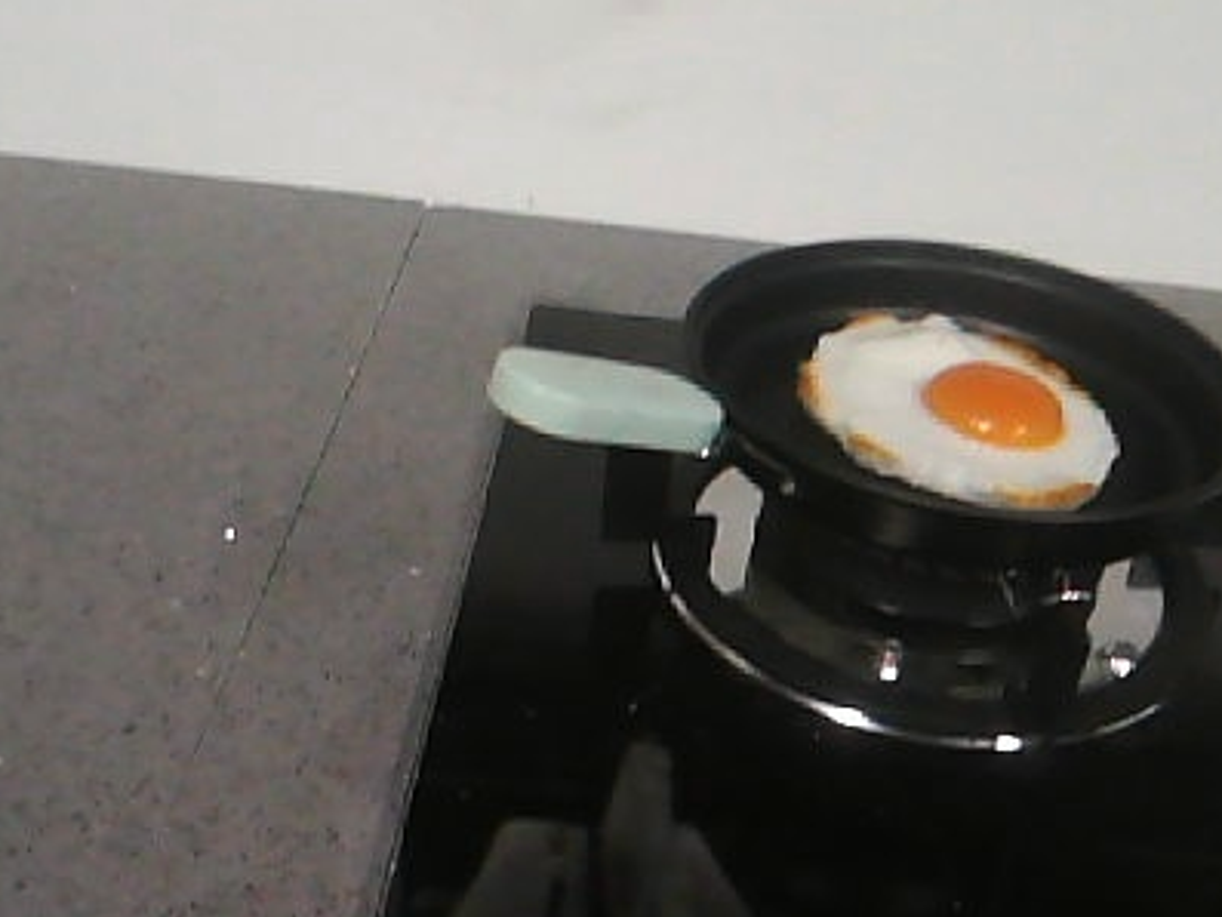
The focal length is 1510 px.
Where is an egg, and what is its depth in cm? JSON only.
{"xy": [943, 407], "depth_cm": 43.9}
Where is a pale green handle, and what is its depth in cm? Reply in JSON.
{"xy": [601, 401], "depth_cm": 35.5}
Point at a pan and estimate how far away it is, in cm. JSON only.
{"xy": [1171, 392], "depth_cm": 45.7}
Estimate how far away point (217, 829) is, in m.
0.387
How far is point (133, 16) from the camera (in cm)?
67.7
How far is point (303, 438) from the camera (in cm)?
54.0
